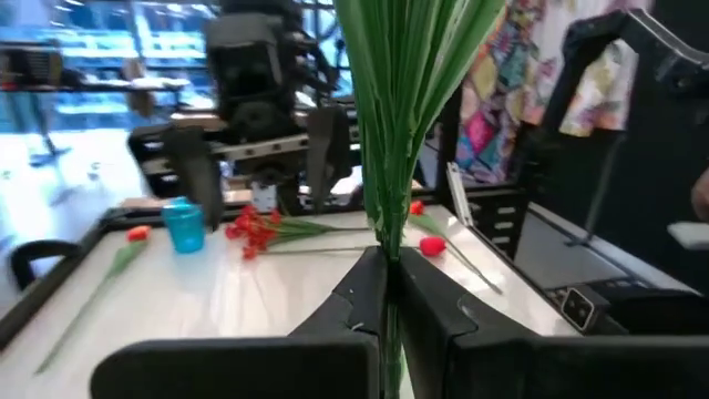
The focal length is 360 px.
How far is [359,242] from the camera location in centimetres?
68.9

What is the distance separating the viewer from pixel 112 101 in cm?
403.1

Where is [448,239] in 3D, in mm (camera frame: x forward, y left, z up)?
(706, -177, -73)

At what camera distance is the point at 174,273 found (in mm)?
587

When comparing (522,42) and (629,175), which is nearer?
(629,175)

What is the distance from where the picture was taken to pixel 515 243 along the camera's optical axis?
3.094 feet

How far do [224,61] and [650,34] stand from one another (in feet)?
2.255

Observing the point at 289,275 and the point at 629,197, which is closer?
the point at 289,275

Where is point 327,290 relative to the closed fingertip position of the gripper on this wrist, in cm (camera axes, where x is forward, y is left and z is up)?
(44.1, 5.8, -11.6)

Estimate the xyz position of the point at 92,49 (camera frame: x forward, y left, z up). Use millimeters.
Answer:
(3874, 2907, 1679)

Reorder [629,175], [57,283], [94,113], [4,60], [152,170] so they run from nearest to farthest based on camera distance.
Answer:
[152,170] → [57,283] → [629,175] → [4,60] → [94,113]

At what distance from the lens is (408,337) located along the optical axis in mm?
87

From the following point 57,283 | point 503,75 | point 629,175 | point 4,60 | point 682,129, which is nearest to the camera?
point 57,283

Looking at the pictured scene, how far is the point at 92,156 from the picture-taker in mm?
3895

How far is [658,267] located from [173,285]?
251.0cm

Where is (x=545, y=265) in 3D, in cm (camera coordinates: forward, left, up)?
(215.2, -113.0, -37.7)

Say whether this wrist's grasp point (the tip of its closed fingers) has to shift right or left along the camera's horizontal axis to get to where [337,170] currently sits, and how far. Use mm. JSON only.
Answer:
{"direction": "left", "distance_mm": 25}

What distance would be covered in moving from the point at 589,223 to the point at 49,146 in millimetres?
5292

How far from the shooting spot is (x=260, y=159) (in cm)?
26.9

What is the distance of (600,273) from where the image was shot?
207.6cm

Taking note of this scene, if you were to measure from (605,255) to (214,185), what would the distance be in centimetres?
263.7

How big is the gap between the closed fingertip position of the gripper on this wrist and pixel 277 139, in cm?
18.3

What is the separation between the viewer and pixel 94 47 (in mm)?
3879

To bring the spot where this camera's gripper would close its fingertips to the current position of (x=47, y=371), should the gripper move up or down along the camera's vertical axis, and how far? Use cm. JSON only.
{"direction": "down", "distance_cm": 17.3}

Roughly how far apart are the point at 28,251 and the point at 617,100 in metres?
2.632

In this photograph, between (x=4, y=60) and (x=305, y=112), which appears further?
(x=4, y=60)

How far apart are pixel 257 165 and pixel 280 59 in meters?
0.079
